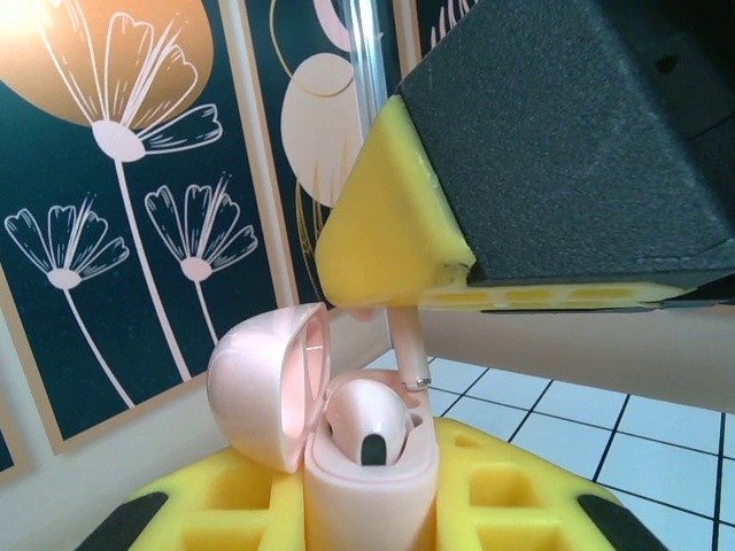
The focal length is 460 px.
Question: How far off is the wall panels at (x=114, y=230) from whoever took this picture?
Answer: 50.2 cm

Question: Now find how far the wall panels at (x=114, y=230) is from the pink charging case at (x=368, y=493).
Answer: 53.1 cm

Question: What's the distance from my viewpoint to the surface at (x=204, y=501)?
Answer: 6.3 cm

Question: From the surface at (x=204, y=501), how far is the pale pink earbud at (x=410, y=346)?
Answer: 4.4 cm

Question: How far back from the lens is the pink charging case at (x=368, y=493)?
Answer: 5.8 cm

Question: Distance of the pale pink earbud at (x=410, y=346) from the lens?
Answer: 8.9 cm

